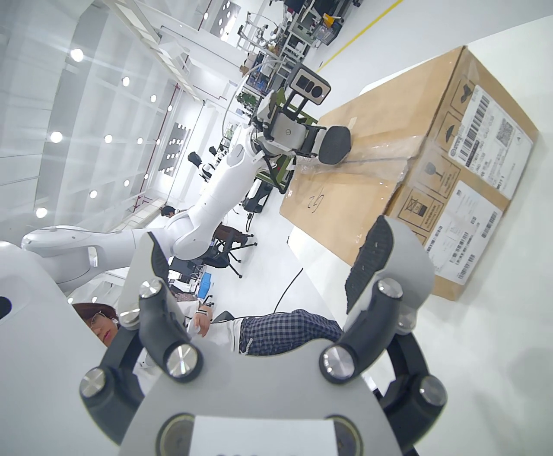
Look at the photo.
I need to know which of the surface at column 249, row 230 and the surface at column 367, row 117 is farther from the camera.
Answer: the surface at column 249, row 230
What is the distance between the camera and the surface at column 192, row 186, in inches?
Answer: 203.4 inches
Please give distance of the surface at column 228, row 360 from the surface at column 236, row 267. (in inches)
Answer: 146.0 inches
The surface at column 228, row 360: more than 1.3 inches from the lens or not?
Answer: yes
